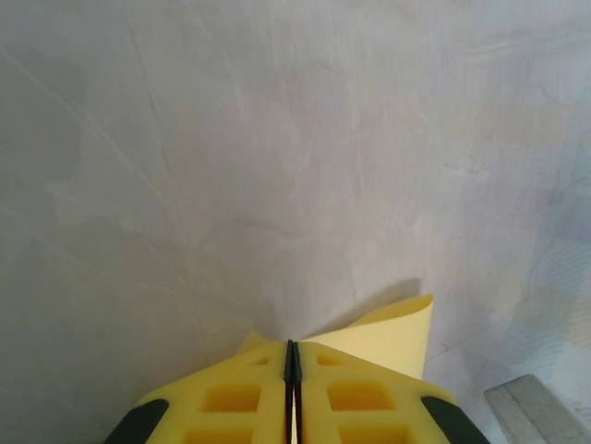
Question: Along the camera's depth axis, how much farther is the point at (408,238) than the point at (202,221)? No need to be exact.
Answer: 5 cm

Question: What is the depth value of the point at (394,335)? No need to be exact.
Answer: 13 cm

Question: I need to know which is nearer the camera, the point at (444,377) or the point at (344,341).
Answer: The point at (344,341)

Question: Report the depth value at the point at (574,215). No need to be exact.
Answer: 25 cm

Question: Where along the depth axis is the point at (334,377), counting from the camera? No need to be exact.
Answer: 7 cm

